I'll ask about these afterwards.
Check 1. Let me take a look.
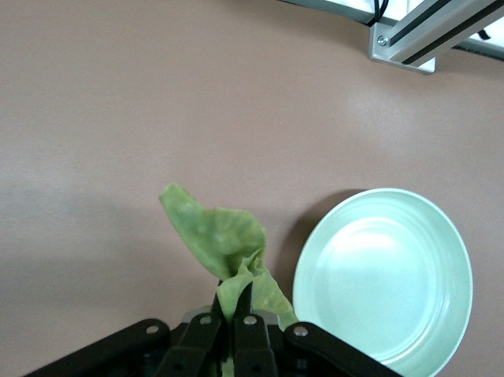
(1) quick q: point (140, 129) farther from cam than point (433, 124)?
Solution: No.
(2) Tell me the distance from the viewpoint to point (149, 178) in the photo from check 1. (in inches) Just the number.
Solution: 10.7
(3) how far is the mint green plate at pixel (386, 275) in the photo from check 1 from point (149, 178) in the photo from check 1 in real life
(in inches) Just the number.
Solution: 9.9
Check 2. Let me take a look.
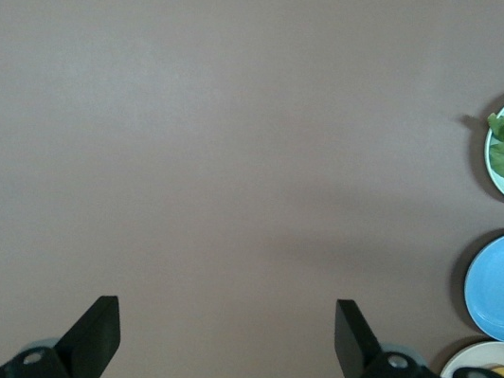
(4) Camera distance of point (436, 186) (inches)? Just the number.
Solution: 24.3
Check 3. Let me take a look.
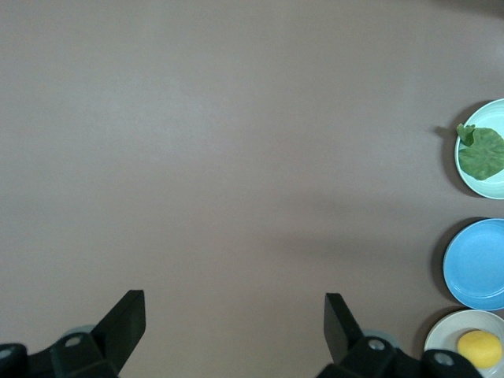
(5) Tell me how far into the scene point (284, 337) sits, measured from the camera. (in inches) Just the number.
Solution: 26.2
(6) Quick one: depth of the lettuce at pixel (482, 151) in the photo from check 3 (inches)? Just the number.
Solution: 23.8
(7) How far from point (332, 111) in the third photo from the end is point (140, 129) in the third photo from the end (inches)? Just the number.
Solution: 7.5
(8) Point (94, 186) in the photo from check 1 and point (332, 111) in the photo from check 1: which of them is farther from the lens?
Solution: point (332, 111) in the photo from check 1
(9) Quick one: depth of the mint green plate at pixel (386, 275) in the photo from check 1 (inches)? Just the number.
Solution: 12.3
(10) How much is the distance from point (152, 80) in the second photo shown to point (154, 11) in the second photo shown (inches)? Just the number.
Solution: 4.3
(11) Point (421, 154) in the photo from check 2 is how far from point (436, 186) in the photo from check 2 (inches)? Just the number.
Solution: 2.3
